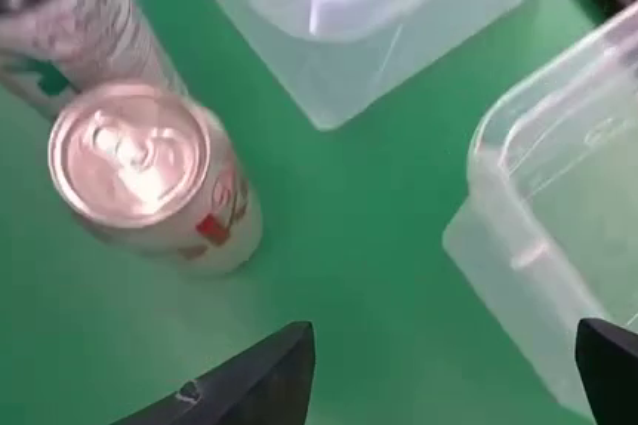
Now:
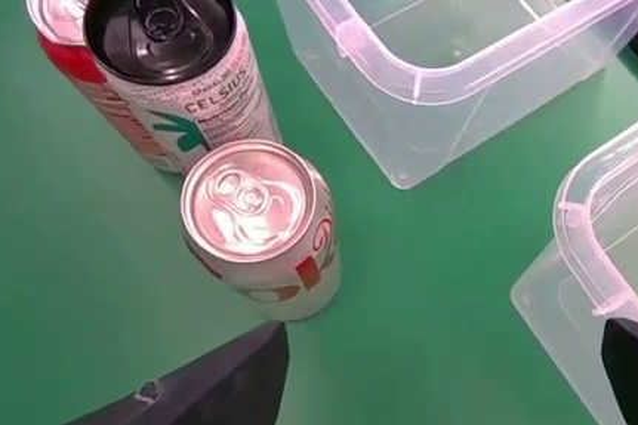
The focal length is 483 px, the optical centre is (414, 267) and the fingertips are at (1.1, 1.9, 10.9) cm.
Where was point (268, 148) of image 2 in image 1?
[148, 93]
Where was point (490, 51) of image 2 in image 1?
out of view
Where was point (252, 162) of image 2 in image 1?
[129, 109]
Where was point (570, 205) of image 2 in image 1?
[483, 153]
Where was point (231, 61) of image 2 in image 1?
out of view
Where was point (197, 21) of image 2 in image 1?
out of view
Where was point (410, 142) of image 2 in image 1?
[325, 81]
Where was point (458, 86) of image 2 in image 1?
[364, 20]
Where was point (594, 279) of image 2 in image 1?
[509, 230]
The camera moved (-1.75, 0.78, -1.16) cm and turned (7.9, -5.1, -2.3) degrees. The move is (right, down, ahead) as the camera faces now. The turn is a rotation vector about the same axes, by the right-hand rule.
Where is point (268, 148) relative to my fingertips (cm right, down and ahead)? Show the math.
Match in image 1: (148, 93)
Lens distortion: small
Without the rotation = (148, 93) rotated by (-7.9, 5.1, 2.3) degrees = (216, 162)
Disparity in x = 216 - 268 = -52 px
Pixels from centre = 216 - 414 = -198 px
Depth = (focal length × move right - pixels from centre × move ahead) / disparity = (483 × (-1.75) - (-198) × (-1.16)) / (-52) = (-845.25 - 229.68) / (-52) = -1074.93 / (-52) = 20.7 cm
Right of the camera = (x - centre x) × depth / focal length = (268 - 414) × 20.7 / 483 = -6.3 cm
Down from the camera = (y - centre y) × depth / focal length = (148 - 267) × 20.7 / 483 = -5.1 cm
Offset = (right, down, depth) - fingertips = (-6.3, -5.1, 20.7) - (1.1, 1.9, 10.9) = (-7.4, -7.0, 9.8) cm
Between the fingers? no
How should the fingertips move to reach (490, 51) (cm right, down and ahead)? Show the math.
Match in image 1: out of view, so can't triangulate
Depth by eye ≈ 19.9 cm
Right of the camera = (x - centre x) × depth / focal length = (490 - 414) × 19.9 / 483 = 3.1 cm
Down from the camera = (y - centre y) × depth / focal length = (51 - 267) × 19.9 / 483 = -8.9 cm
Offset = (right, down, depth) - fingertips = (3.1, -8.9, 19.9) - (1.1, 1.9, 10.9) = (2.0, -10.8, 9.0) cm
Between the fingers? no
